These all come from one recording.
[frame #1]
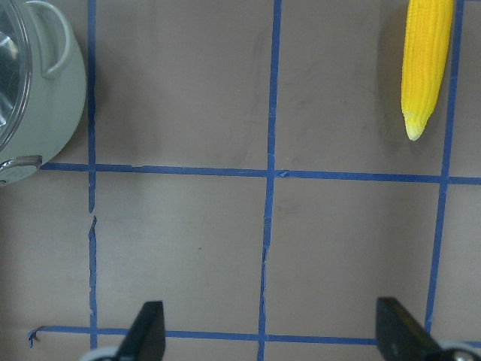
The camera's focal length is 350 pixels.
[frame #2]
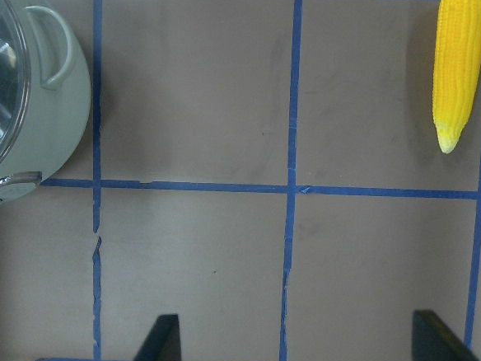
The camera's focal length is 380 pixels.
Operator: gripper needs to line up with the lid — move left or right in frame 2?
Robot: left
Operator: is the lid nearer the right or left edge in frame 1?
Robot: left
